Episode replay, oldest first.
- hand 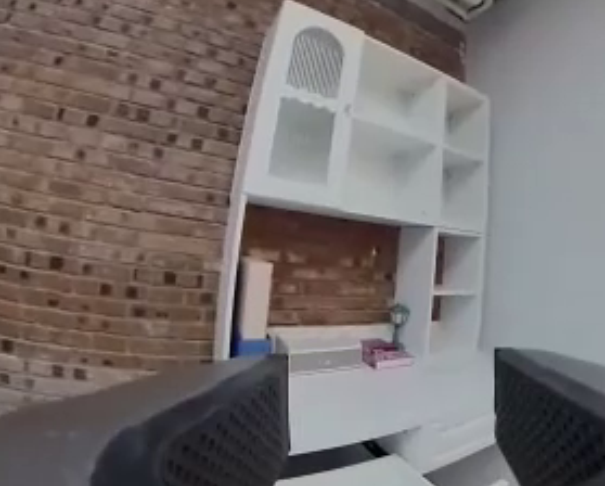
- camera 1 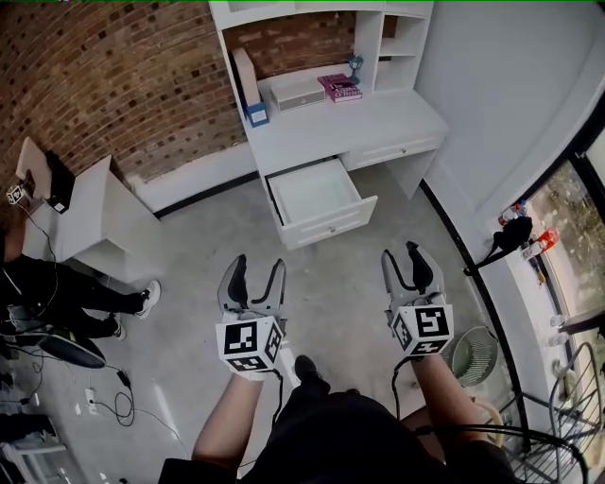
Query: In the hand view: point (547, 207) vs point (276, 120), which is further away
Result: I'd go with point (547, 207).
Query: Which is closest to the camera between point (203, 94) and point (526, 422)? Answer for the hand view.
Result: Point (526, 422), it seems.
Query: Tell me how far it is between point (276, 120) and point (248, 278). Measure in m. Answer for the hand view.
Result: Best guess: 0.456 meters.
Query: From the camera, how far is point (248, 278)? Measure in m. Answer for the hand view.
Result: Its depth is about 0.889 meters.
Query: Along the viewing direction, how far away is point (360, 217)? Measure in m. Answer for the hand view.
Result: Somewhere near 1.171 meters.
